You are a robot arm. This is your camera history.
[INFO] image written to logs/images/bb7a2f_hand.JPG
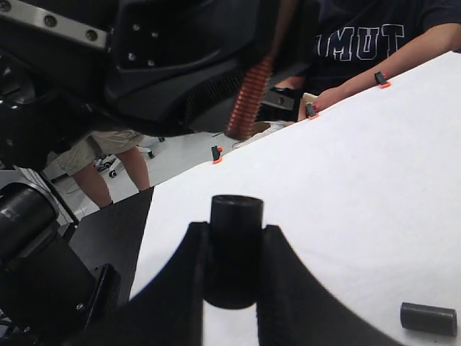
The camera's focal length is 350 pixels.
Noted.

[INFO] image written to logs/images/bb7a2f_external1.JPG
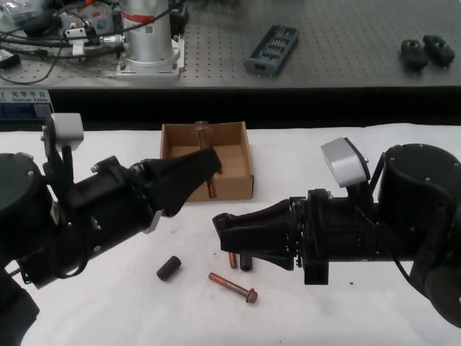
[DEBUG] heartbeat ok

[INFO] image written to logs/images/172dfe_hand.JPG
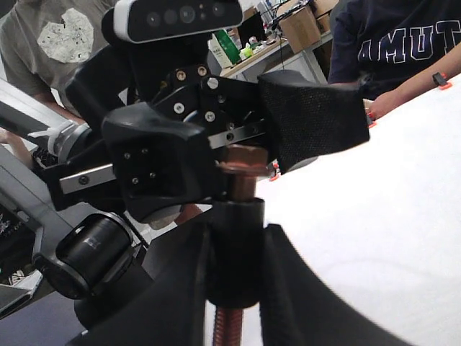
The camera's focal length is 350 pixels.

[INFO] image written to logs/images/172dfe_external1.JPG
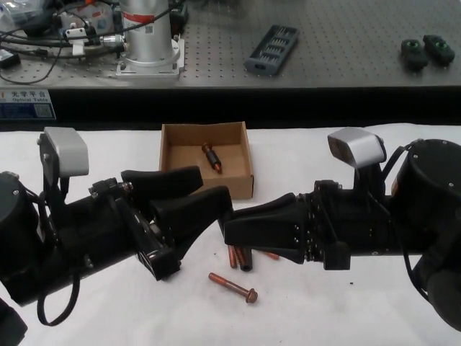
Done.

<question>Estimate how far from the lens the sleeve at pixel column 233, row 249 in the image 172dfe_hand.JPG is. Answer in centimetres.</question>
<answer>10.8 cm</answer>
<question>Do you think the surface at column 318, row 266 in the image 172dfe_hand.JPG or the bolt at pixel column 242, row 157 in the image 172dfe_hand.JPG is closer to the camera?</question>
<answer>the bolt at pixel column 242, row 157 in the image 172dfe_hand.JPG</answer>
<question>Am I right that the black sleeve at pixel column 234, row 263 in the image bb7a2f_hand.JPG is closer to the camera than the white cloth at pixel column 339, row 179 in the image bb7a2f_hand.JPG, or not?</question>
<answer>yep</answer>
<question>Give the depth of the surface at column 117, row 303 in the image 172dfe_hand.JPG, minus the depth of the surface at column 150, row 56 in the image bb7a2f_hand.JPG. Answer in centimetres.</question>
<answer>31.4 cm</answer>
